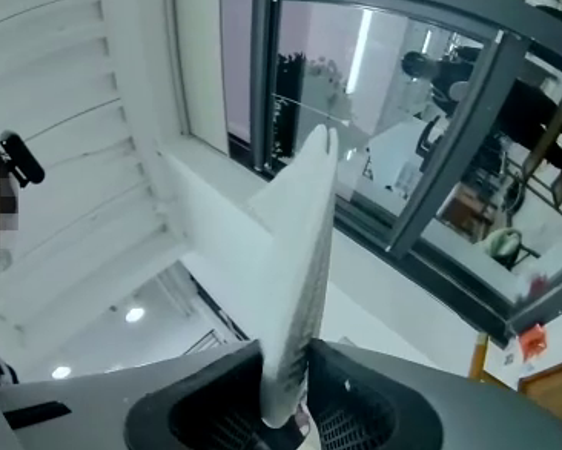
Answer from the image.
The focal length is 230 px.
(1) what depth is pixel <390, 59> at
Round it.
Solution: About 60 centimeters
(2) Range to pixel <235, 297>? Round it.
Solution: About 211 centimeters
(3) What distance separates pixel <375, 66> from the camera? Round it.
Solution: About 64 centimeters
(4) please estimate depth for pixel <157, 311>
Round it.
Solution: About 568 centimeters
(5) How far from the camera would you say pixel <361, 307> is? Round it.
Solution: About 81 centimeters
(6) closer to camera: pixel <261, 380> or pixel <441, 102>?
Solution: Pixel <261, 380>
